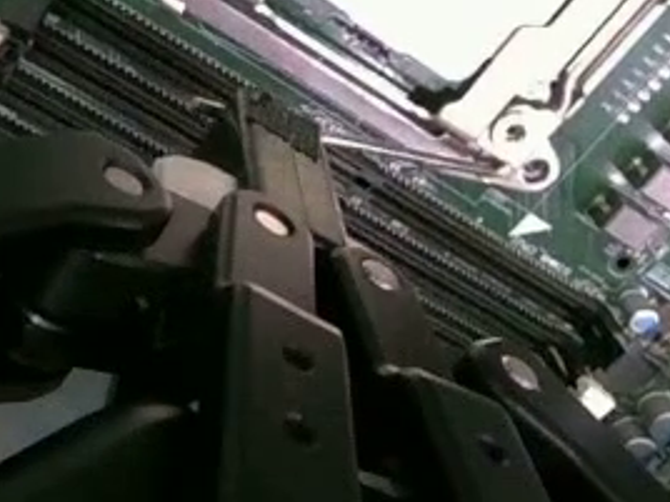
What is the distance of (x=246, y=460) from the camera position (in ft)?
0.249

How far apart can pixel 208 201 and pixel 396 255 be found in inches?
3.47

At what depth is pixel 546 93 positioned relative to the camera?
0.621ft

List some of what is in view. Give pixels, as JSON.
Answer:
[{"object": "thin wire locking lever", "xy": [421, 153]}]

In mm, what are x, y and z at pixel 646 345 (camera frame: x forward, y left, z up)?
(232, -67, -21)

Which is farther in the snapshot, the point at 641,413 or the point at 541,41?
the point at 641,413

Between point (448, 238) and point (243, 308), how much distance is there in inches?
4.60

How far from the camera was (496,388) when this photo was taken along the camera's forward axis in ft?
0.383

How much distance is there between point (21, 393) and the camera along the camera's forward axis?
0.357 ft

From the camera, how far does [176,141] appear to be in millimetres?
187

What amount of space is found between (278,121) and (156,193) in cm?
4.5

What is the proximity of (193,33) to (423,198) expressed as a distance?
0.057 m

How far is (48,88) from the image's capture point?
0.582 ft

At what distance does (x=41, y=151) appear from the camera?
0.345 ft

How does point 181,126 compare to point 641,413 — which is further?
point 641,413

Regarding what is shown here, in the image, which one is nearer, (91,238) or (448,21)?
(91,238)

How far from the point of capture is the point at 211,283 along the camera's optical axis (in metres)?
0.102

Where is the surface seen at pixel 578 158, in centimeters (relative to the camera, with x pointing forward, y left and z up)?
(20.4, -4.7, 1.8)
